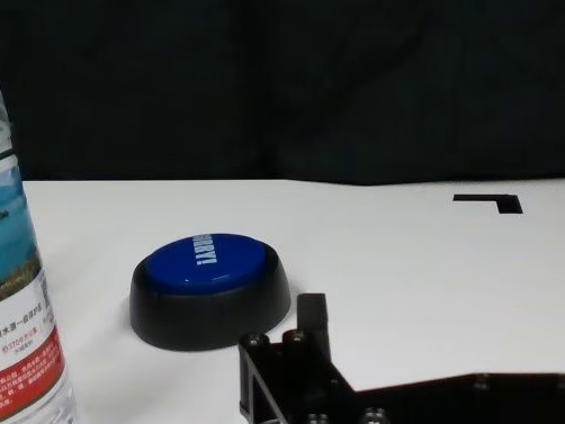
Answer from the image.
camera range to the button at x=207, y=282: 33.8 centimetres
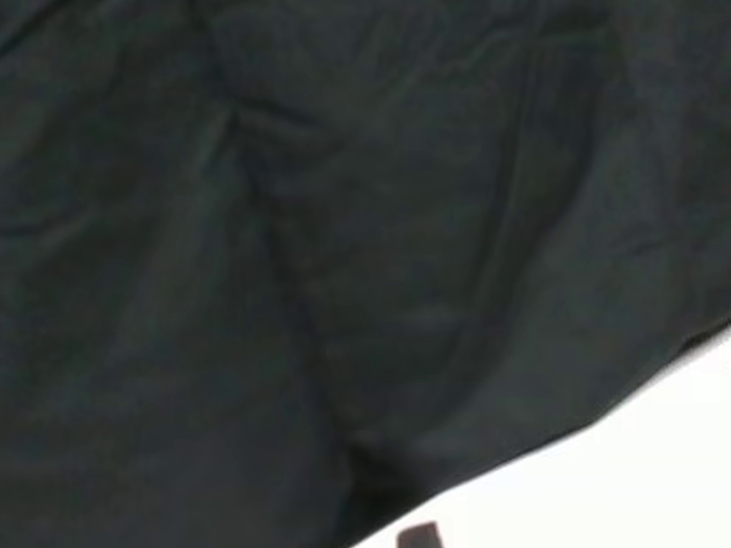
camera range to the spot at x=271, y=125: 42.2 centimetres
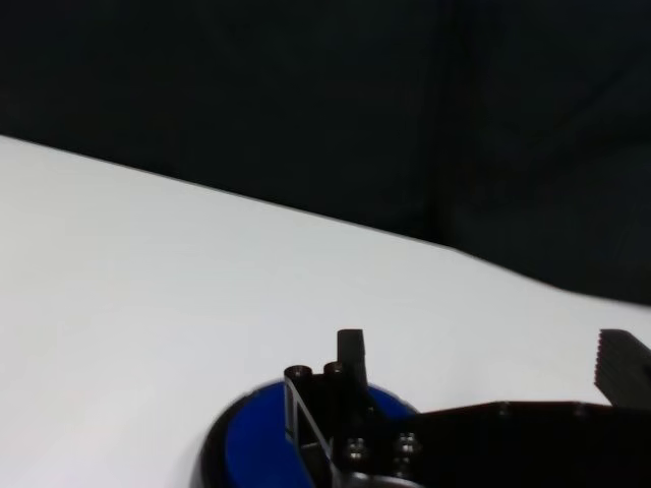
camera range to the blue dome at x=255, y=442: 18.8 centimetres
